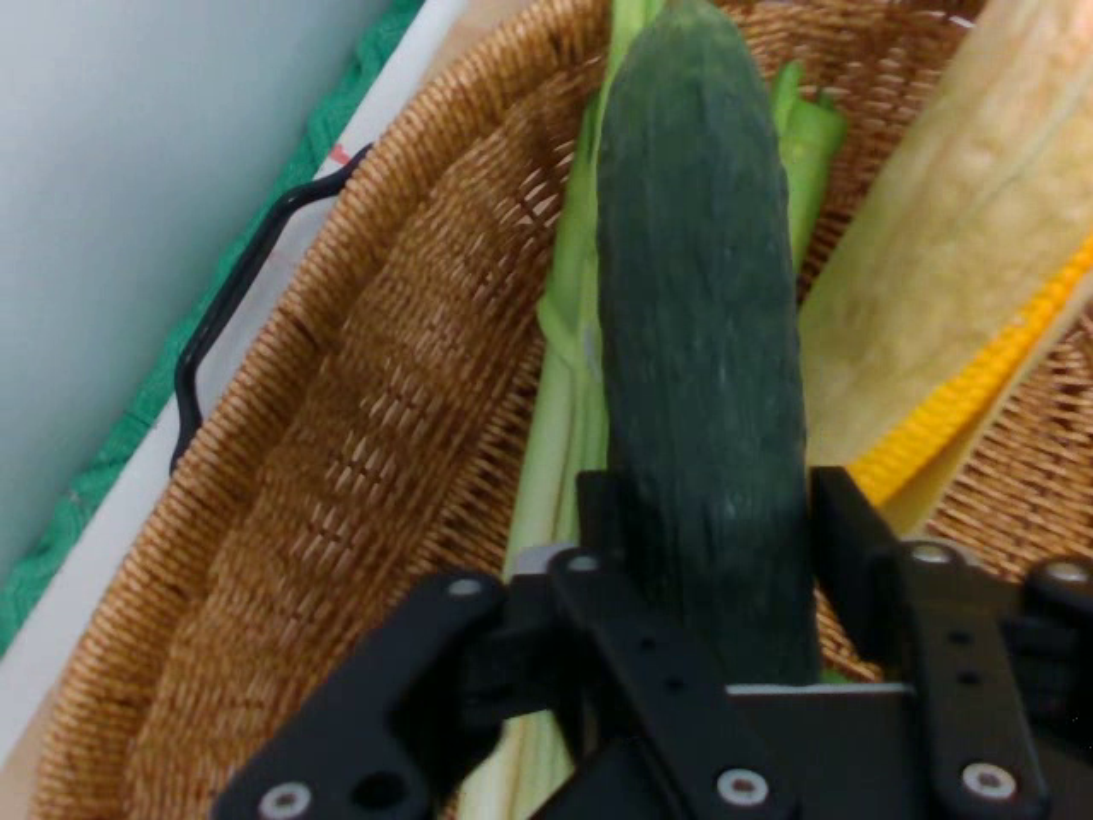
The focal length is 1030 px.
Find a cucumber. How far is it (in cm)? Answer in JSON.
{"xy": [695, 263], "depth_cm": 16.8}
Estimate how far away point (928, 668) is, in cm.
11.2
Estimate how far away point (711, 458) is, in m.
0.166
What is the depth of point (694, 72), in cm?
17.3
